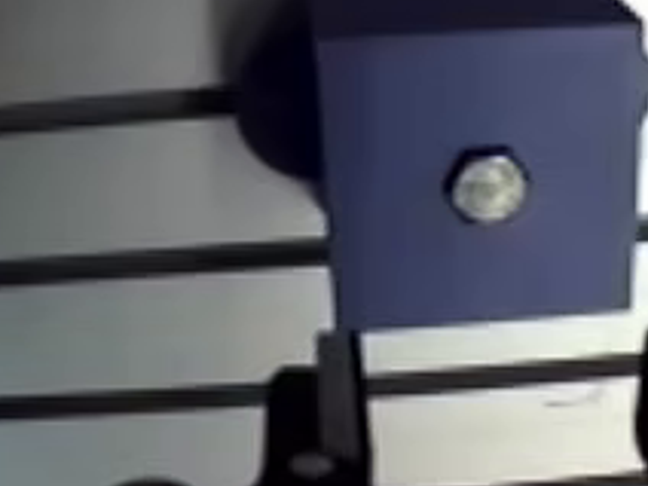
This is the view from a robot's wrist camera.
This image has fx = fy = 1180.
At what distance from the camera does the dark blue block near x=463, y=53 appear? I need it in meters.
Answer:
About 0.255 m.
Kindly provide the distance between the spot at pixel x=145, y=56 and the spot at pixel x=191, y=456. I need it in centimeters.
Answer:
roughly 14.0 cm
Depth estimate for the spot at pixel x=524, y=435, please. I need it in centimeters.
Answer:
About 38.9 cm from the camera.
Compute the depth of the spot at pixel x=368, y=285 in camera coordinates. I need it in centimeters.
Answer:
27.9 cm from the camera.
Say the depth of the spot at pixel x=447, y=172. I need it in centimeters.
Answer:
Maybe 26.7 cm.
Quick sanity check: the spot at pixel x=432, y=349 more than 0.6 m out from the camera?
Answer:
nope
